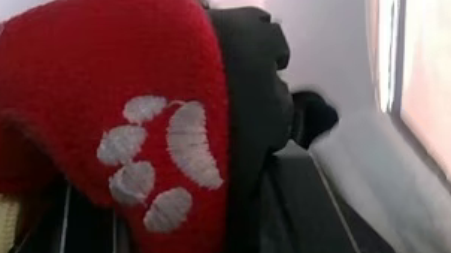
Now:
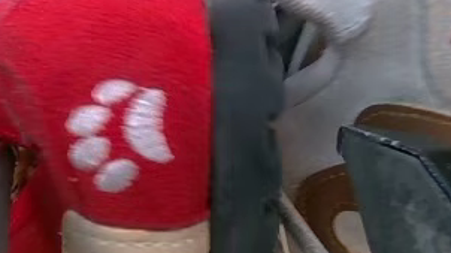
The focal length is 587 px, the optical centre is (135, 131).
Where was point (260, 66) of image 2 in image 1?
moved
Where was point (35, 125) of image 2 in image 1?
moved
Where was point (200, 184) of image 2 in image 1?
moved
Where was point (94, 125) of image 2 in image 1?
moved
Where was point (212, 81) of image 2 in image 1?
moved
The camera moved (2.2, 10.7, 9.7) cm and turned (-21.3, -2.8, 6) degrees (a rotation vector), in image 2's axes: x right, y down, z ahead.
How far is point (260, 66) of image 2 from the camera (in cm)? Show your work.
Same point in image 1: it moved, so can't triangulate
Estimated depth ≈ 10.0 cm
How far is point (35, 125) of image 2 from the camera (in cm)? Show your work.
Same point in image 1: it moved, so can't triangulate
Estimated depth ≈ 9.3 cm
